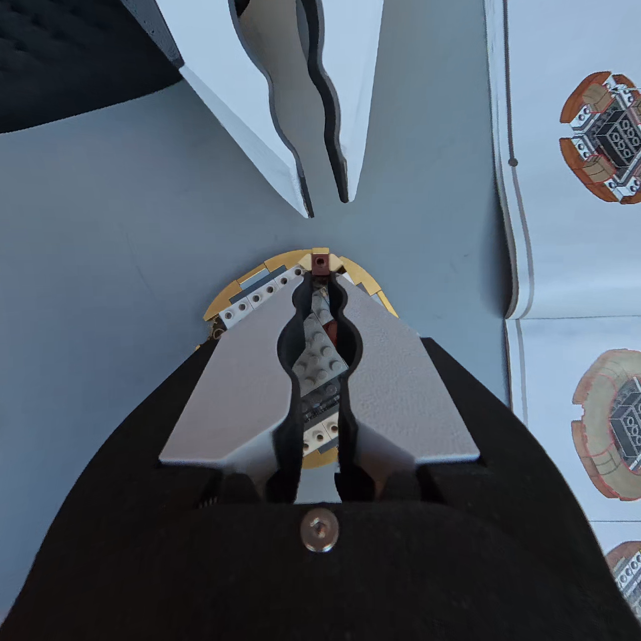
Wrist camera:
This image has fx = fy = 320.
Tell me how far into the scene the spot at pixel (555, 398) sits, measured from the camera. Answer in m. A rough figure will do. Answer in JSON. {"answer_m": 0.16}
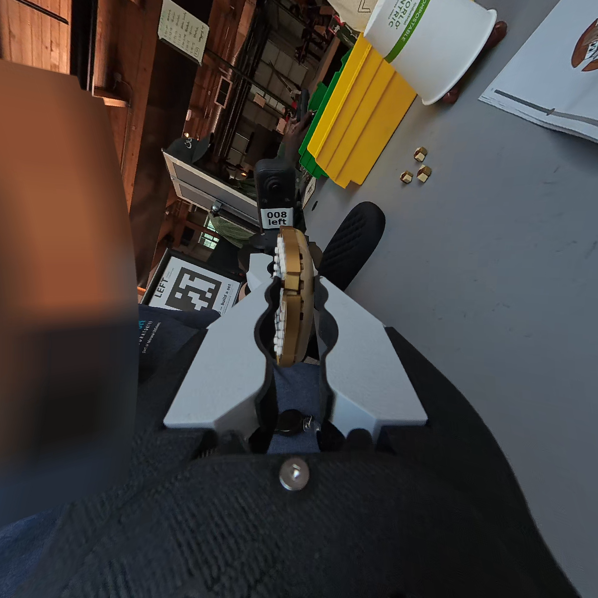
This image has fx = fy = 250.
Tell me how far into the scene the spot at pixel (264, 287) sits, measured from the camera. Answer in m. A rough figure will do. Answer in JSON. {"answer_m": 0.12}
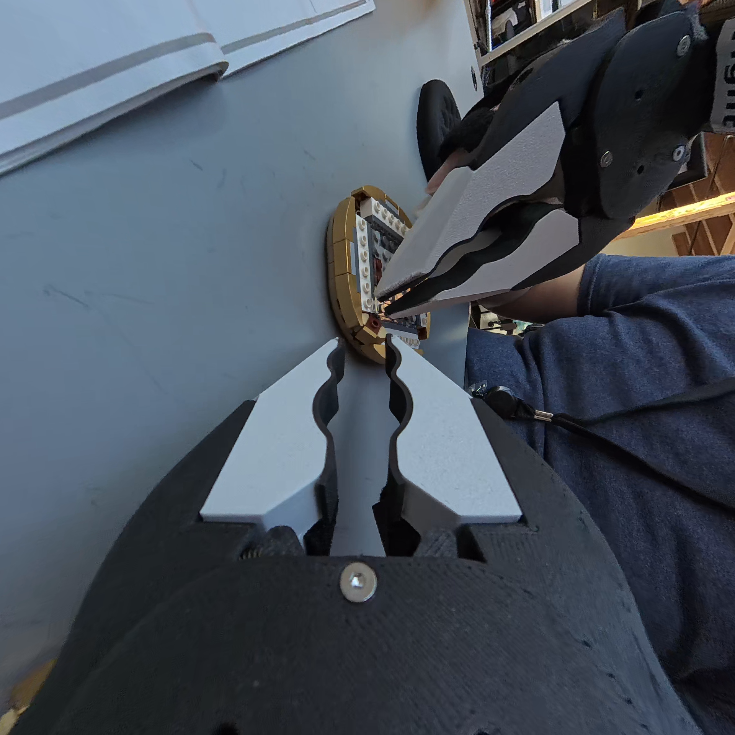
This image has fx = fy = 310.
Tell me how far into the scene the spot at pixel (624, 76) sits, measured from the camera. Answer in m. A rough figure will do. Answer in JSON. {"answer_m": 0.12}
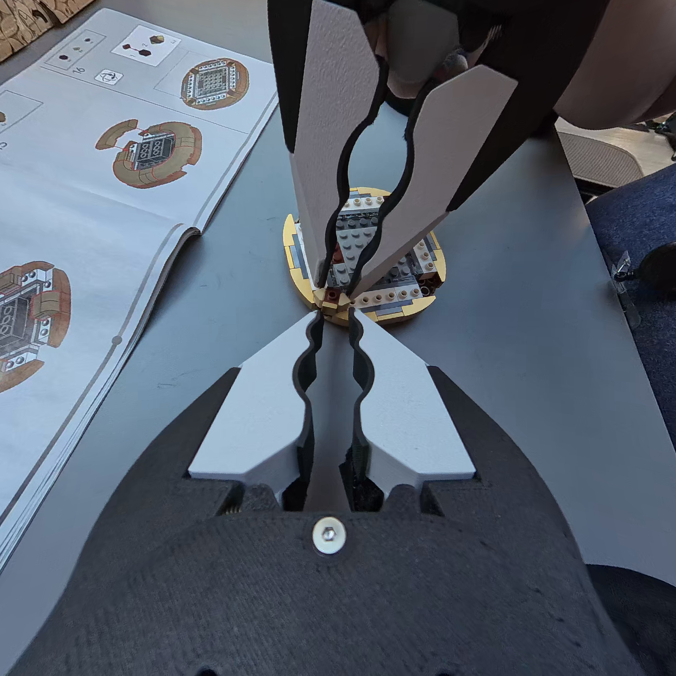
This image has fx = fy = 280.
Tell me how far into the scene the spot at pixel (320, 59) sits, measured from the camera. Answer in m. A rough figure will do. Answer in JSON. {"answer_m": 0.09}
